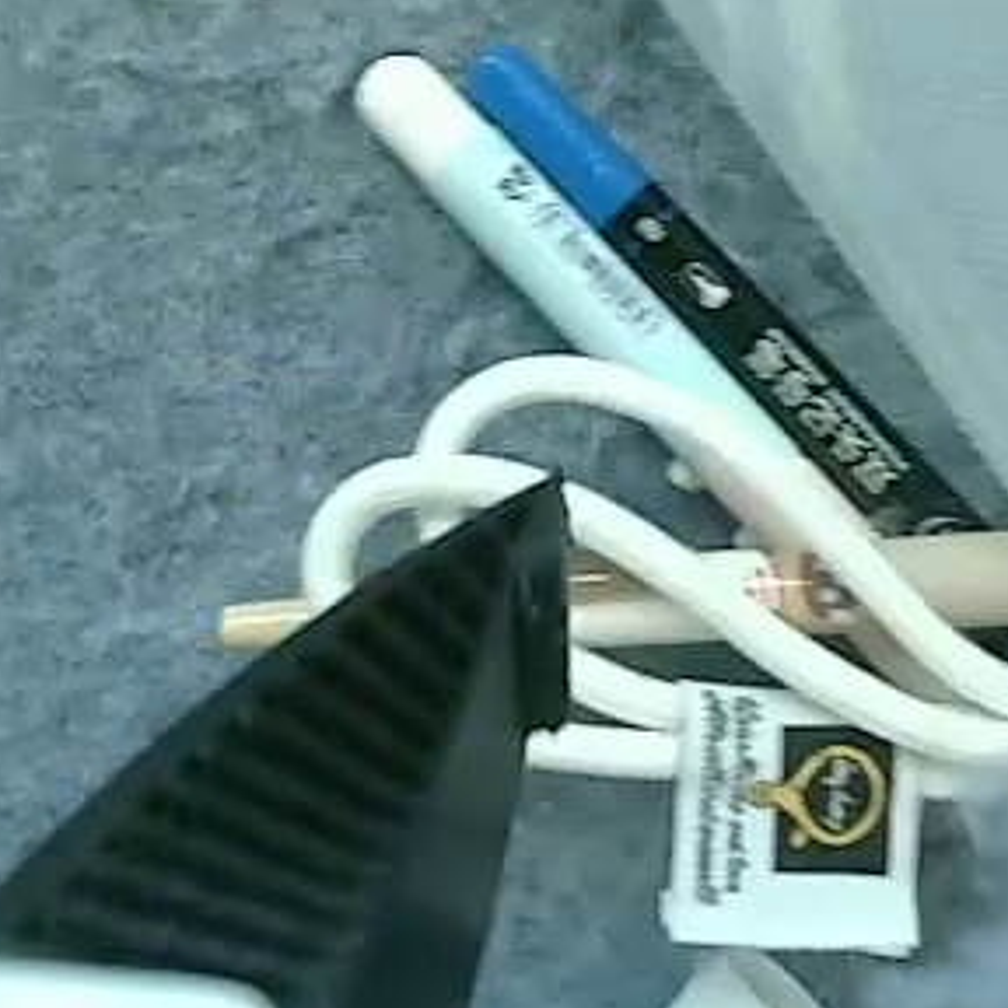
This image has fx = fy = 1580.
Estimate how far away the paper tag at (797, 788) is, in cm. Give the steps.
True size ≈ 2.8 cm
Edges: (789, 945), (802, 700)
Size in pixels = √((802 − 789)² + (945 − 700)²) = 245 px
Depth = focal length × true size / size in pixels = 1580 × 2.8 / 245 = 18.1 cm
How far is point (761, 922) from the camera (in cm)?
18.2
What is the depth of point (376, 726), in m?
0.105
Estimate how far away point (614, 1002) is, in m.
0.207
